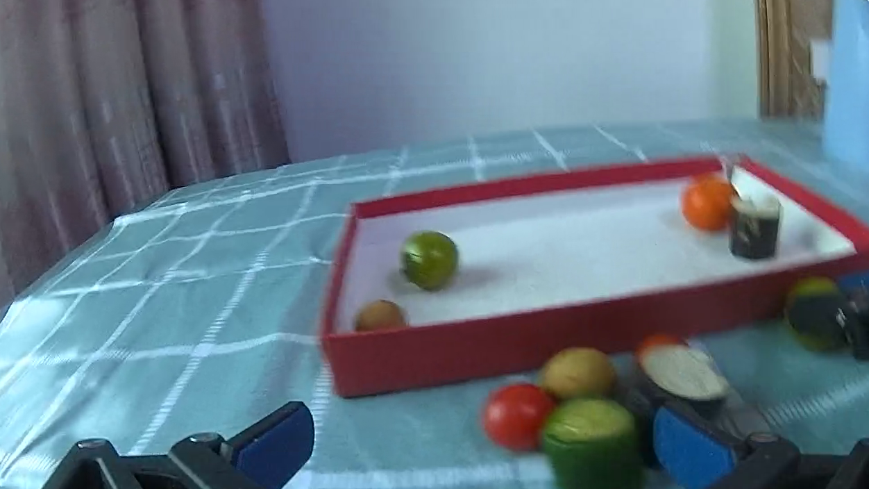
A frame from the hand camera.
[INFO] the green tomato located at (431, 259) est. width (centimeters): 3.4
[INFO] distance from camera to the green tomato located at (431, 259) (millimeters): 301
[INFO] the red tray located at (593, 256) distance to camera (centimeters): 33.5
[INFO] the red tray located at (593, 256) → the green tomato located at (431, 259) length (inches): 4.3
